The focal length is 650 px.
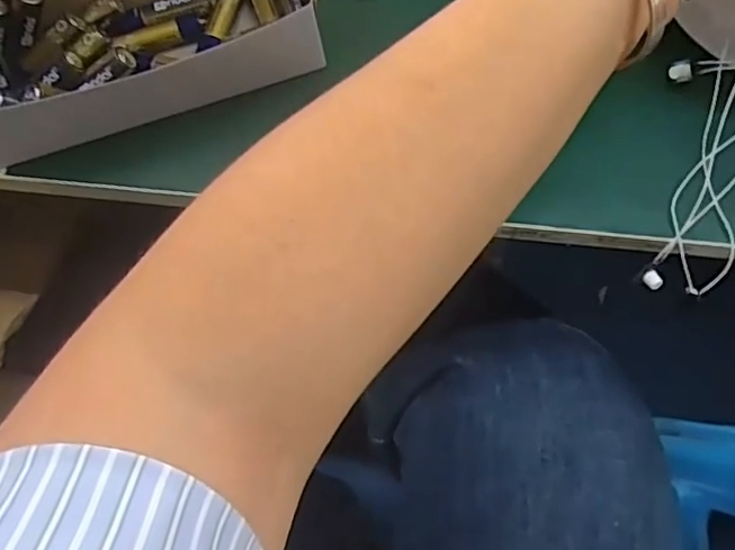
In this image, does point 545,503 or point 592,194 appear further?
point 545,503

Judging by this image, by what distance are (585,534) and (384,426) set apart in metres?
0.164

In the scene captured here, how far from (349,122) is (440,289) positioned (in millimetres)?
63

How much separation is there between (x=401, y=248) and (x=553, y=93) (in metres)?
0.073

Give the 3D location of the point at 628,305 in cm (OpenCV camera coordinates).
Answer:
(40.8, 4.4, 100.6)

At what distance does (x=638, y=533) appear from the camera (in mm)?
344

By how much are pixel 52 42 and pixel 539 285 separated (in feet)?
2.695

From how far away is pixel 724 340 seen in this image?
96.6 centimetres

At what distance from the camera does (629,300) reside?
1.006 metres

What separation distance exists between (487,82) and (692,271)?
0.180 metres

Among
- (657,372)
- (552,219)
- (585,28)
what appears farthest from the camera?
(657,372)

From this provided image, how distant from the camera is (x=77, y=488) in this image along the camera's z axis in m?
0.137

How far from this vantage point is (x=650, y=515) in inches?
13.67

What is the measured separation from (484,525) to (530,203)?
0.174 m

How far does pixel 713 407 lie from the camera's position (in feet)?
3.227

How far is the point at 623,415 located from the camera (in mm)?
349

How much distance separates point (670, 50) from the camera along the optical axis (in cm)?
31.0

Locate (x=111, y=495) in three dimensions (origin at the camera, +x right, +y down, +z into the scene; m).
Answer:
(-0.050, 0.042, 0.137)

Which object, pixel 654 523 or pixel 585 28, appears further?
pixel 654 523

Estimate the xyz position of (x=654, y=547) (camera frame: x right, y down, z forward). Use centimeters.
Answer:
(14.8, 13.8, 34.7)

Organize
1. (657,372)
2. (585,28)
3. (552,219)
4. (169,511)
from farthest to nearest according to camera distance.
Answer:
(657,372) > (552,219) > (585,28) > (169,511)

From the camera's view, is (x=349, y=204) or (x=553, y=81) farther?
(x=553, y=81)

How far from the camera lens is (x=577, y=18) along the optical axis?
19.0cm
